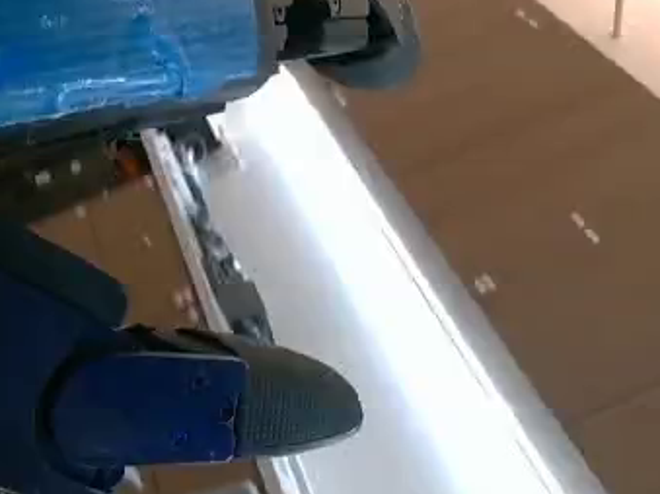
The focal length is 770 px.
- Which is nearer in depth, the surface at <532, 47> or the surface at <586, 314>?
- Closer: the surface at <586, 314>
- Tell me the distance from the camera to the surface at <454, 415>.
- Looks like 2.1 m.
- Estimate depth: the surface at <452, 209>.
- I'd estimate 2.4 m.
